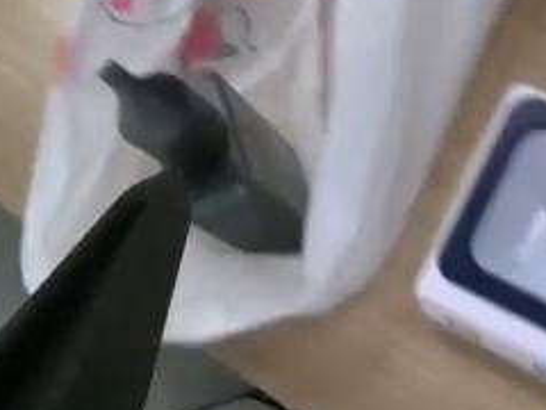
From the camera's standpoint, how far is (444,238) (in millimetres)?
309

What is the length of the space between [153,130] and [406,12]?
0.120 m

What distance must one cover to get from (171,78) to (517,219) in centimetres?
14.8

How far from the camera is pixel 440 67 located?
33.8 cm

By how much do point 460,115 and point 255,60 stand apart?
0.119m

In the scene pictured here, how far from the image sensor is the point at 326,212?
326mm

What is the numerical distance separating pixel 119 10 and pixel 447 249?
0.203 meters

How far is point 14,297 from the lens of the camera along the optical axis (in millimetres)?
1337

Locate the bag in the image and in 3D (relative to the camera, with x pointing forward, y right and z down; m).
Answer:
(376, 3), at (0.325, 0.046, -0.088)

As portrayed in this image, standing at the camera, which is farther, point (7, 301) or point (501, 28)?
point (7, 301)

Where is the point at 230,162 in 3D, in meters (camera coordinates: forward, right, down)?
(0.310, -0.015, -0.017)

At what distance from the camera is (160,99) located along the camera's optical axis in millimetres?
288

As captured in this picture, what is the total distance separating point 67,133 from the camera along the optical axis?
1.187ft

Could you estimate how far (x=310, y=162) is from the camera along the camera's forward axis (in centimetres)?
38.9

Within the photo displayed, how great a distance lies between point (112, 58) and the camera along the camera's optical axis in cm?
38.0

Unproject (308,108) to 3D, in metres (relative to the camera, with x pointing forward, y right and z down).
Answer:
(0.400, 0.020, -0.051)

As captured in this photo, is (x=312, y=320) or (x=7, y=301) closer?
(x=312, y=320)

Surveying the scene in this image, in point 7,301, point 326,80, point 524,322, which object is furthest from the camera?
point 7,301
